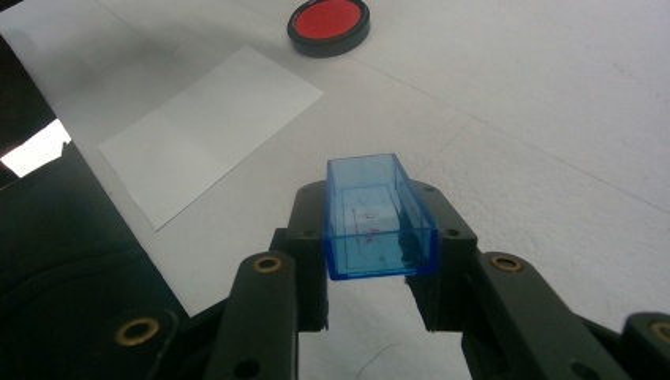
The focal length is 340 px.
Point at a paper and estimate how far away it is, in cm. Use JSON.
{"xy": [187, 143], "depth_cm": 25.1}
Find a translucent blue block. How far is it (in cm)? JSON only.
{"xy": [380, 233], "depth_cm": 7.6}
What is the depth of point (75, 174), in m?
0.260
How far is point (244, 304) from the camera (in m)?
0.059
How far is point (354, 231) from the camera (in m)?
0.078
